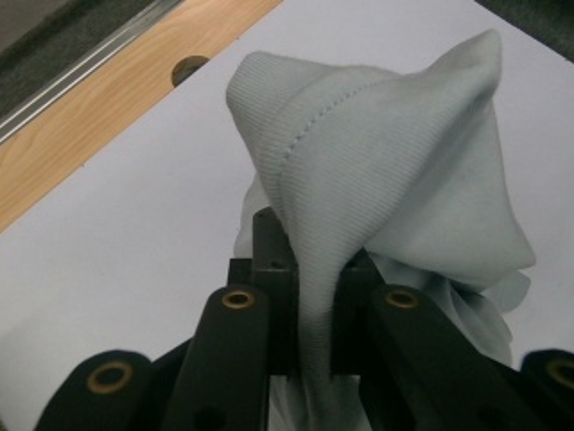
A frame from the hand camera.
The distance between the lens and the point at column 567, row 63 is 0.398 m.
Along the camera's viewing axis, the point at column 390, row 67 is 0.394 m out.
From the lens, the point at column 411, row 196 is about 0.091 m away.
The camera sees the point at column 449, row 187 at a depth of 0.096 m.
